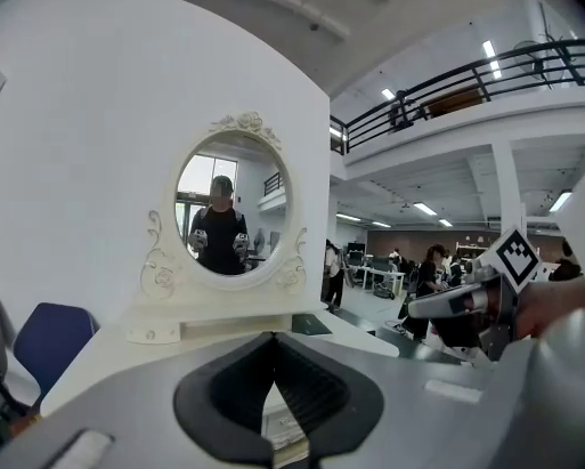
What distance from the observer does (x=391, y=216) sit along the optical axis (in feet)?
18.457

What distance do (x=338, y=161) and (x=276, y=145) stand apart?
274.3 cm

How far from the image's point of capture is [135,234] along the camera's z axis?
16.80 inches

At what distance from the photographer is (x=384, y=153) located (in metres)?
2.457

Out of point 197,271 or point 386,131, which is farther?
point 386,131

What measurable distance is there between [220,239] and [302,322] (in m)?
0.415

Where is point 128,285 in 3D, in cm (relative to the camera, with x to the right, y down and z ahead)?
(-53.7, 15.9, 40.2)

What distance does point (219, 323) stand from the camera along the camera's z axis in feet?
1.785

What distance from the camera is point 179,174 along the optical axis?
1.644 ft

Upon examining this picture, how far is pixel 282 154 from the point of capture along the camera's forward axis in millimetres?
708

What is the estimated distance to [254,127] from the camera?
63.8cm

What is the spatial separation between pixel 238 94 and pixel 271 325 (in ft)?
3.159

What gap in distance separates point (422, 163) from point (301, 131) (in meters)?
2.249

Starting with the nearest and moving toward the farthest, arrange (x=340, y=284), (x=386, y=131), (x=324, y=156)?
(x=324, y=156) < (x=386, y=131) < (x=340, y=284)

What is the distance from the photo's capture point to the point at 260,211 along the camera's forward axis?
0.686 m

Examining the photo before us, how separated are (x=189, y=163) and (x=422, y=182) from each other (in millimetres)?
4064

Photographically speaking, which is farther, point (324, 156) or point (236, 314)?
point (324, 156)

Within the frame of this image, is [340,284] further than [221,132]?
Yes

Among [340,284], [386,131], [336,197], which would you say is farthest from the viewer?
[336,197]

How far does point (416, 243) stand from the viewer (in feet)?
17.636

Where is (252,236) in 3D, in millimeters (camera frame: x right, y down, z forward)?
(-157, 8, 664)

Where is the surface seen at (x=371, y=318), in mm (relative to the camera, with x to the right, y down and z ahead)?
(1607, 1643, 3082)

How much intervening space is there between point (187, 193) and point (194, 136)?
212 millimetres
